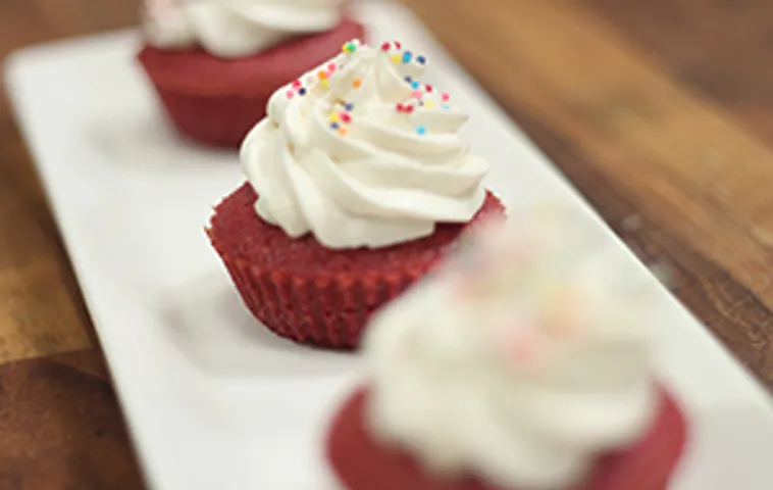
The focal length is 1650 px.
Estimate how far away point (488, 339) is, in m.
0.280
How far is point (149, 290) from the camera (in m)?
0.376
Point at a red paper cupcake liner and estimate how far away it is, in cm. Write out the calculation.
Location: (319, 274)
Endpoints: (225, 265), (503, 212)
Size in the image = sqrt((503 - 225)^2 + (265 - 212)^2) = 283 px
True size ≈ 6.1 cm
Distance from the camera = focal length * true size / size in the image = 1650 * 6.1 / 283 = 35.6 cm
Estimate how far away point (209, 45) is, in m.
0.435
